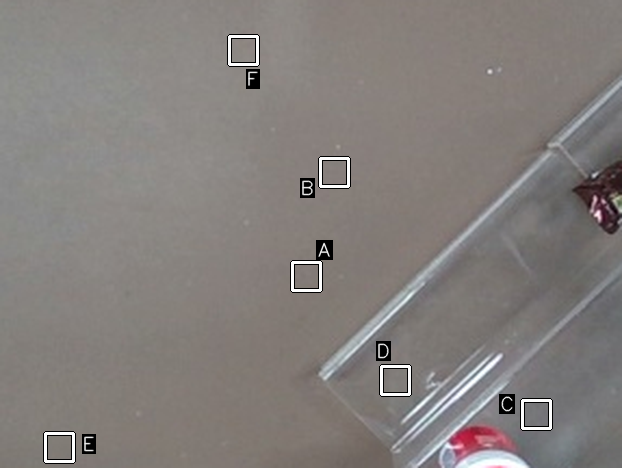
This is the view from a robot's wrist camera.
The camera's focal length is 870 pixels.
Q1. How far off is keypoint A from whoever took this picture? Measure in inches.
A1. 24.4 in

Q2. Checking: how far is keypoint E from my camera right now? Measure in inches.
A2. 25.1 in

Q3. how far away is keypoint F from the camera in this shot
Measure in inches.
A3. 24.4 in

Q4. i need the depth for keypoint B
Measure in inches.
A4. 24.3 in

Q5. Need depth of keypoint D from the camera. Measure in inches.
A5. 24.2 in

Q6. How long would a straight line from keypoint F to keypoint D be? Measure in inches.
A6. 10.1 in

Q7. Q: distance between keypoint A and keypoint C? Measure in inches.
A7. 7.6 in

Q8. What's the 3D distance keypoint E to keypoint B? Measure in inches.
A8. 11.3 in

